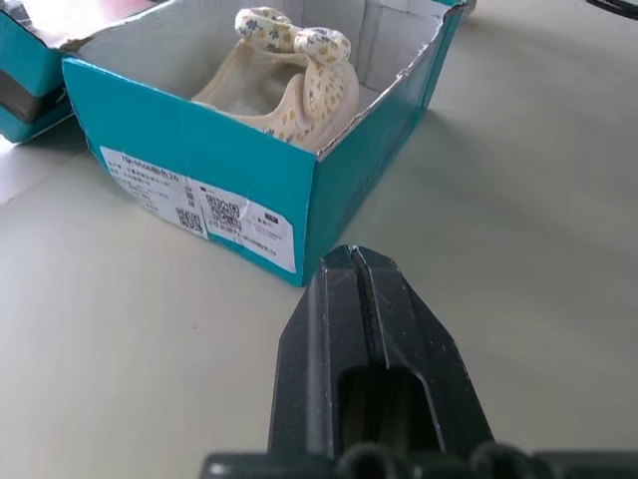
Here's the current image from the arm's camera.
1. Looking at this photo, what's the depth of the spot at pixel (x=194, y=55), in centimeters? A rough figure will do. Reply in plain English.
It's about 25cm away.
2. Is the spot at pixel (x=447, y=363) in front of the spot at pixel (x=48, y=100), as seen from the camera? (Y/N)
Y
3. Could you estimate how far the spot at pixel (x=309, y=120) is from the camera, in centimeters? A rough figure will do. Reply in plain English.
Depth: 22cm.
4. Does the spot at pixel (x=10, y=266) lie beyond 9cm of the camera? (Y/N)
Y
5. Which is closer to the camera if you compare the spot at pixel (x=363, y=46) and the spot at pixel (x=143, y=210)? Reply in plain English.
The spot at pixel (x=143, y=210), by the look of it.
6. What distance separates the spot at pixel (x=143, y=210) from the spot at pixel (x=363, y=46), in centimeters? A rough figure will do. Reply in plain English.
I'd say 21cm.
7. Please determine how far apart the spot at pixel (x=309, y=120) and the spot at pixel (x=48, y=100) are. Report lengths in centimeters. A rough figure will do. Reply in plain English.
~14cm
